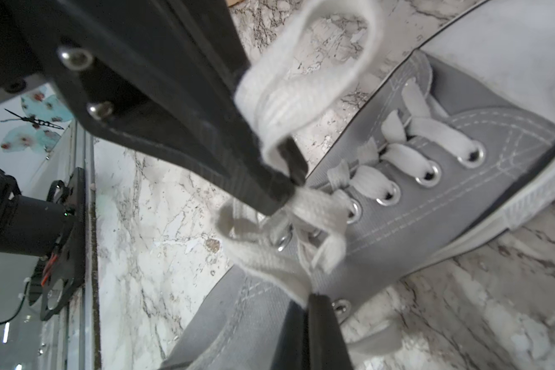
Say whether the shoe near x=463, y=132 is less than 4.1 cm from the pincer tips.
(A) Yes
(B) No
B
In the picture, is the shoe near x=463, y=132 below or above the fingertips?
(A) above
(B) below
A
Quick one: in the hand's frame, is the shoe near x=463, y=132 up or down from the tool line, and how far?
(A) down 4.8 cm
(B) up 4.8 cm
B
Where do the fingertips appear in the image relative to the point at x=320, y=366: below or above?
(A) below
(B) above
B
